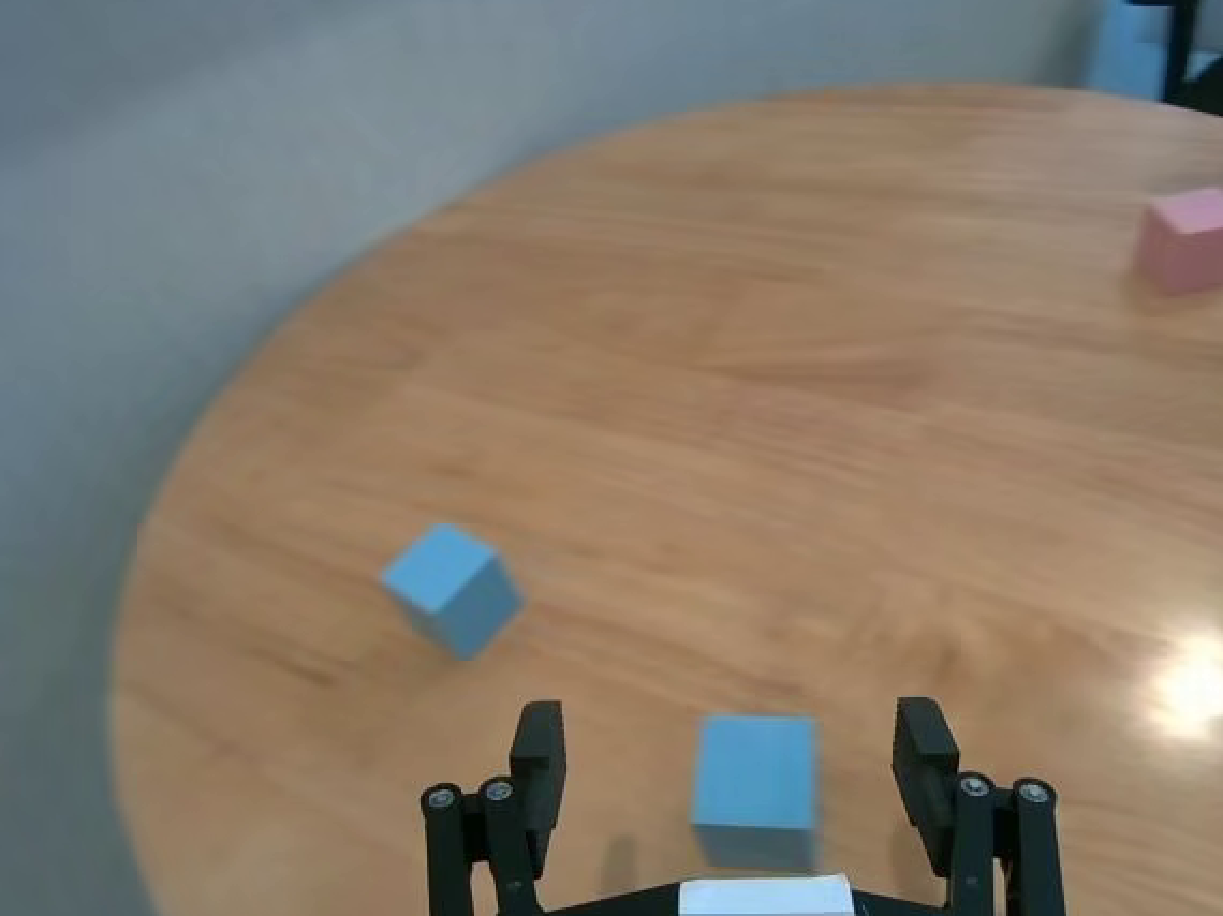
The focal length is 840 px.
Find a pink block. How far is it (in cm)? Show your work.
Pixel: (1194, 237)
Edge pixels: (1177, 292), (1209, 190)
Size in the image = sqrt((1209 - 1177)^2 + (292 - 190)^2) = 107 px
Physical size: about 4.4 cm
Distance from the camera = focal length * physical size / size in the image = 840 * 4.4 / 107 = 34.5 cm
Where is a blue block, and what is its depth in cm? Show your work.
Pixel: (455, 591)
Edge pixels: (411, 544), (498, 631)
Size in the image = sqrt((498 - 411)^2 + (631 - 544)^2) = 123 px
Physical size: about 4.2 cm
Distance from the camera = focal length * physical size / size in the image = 840 * 4.2 / 123 = 28.7 cm
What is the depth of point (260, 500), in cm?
36.9
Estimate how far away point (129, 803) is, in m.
0.275
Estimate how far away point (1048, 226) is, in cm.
41.1
